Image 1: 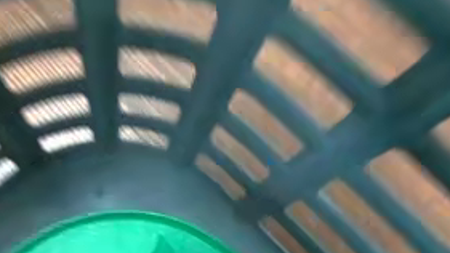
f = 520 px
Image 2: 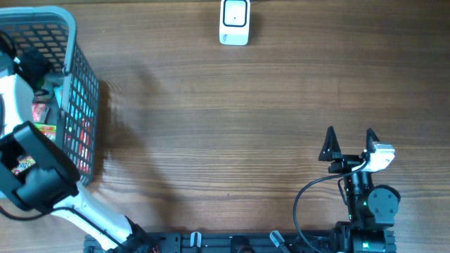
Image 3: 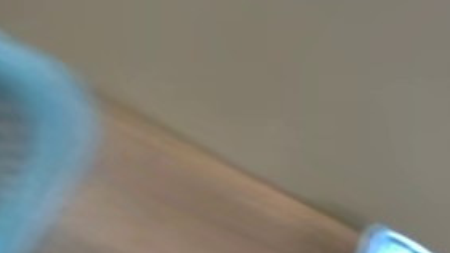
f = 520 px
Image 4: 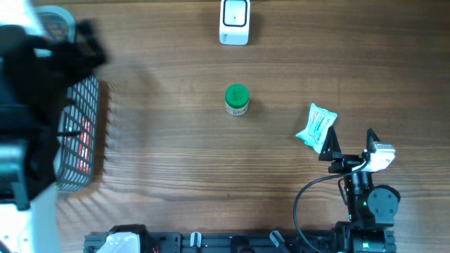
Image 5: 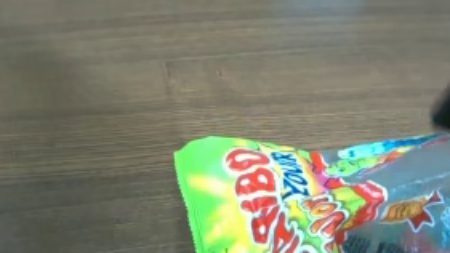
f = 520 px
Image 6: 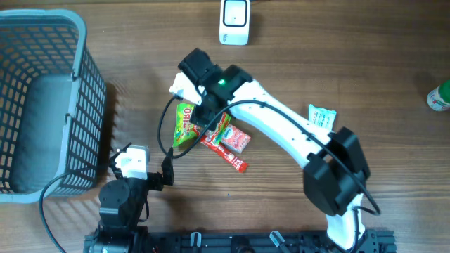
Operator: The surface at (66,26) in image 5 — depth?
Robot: roughly 0.388 metres
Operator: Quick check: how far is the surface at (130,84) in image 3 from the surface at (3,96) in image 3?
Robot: roughly 0.337 metres
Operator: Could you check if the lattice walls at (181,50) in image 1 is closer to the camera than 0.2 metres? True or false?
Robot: true
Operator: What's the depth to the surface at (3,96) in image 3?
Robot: roughly 0.359 metres
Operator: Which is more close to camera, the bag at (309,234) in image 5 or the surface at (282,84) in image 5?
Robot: the bag at (309,234) in image 5
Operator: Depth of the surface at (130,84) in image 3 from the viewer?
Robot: roughly 0.693 metres
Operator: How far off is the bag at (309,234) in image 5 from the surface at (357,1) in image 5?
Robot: roughly 0.300 metres
